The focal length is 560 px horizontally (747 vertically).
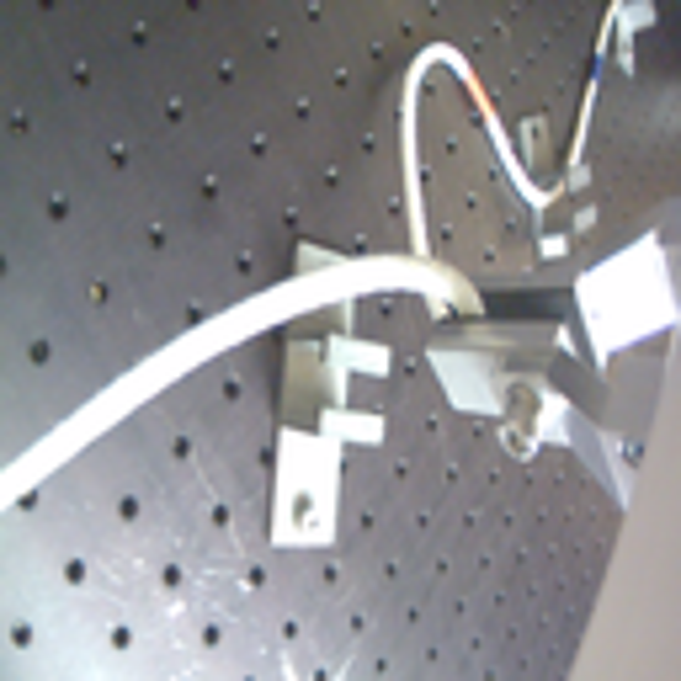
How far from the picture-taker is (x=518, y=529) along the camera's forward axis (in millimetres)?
304

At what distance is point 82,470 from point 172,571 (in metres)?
0.04

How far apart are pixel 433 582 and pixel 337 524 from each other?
0.217 feet

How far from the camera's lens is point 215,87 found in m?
0.20

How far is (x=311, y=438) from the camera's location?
0.711 feet

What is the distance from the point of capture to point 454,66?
0.27 m

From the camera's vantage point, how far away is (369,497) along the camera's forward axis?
0.779 feet

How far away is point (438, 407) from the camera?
0.26 m

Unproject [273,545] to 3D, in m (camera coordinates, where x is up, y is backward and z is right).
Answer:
(-0.060, -0.209, -0.024)

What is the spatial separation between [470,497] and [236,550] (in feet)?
0.43

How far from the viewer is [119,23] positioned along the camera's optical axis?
17.4 cm

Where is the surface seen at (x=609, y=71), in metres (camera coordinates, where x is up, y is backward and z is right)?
(0.159, -0.390, 0.217)

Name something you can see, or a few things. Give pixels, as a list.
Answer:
- cable (236, 321)

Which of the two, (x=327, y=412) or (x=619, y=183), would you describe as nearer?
(x=327, y=412)

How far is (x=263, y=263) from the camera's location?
8.18 inches

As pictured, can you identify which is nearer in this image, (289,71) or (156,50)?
(156,50)

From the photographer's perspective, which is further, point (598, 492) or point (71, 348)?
point (598, 492)

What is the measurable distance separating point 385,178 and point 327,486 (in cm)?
10.4
